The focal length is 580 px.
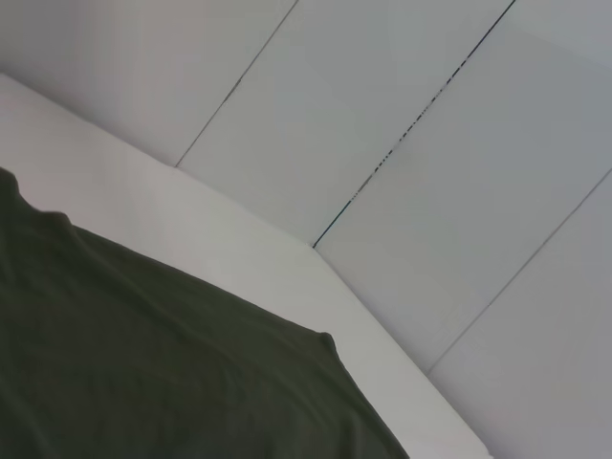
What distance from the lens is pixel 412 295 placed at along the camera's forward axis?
3.749ft

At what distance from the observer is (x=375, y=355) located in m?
0.916

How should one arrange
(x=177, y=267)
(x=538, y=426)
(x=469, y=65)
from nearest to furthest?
1. (x=177, y=267)
2. (x=538, y=426)
3. (x=469, y=65)

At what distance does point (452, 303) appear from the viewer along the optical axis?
1.085 metres

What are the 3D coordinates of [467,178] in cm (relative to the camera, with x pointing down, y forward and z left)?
(-10.9, 115.7, -33.1)

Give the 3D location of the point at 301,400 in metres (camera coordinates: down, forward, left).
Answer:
(0.164, 0.574, -0.002)

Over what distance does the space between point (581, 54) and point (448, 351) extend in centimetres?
60.6

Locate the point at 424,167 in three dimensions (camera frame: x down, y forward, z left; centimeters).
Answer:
(-13.9, 123.0, -26.2)

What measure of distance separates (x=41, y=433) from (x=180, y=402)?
127mm

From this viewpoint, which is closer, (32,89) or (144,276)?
(144,276)

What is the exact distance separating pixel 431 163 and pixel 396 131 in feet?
0.370

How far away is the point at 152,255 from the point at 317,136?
62.3 centimetres

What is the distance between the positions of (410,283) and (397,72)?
0.431 meters

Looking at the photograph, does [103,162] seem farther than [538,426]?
No

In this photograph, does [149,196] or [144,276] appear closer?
[144,276]

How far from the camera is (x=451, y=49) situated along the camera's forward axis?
4.028 feet

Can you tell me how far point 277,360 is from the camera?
61.9cm

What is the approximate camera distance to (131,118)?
0.968 m

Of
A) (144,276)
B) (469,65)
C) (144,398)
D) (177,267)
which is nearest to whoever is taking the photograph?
(144,398)

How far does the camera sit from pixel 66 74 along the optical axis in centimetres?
88.3

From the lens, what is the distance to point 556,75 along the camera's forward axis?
1.114 metres

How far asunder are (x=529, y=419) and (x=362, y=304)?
0.389 m

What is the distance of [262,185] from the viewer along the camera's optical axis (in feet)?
3.855
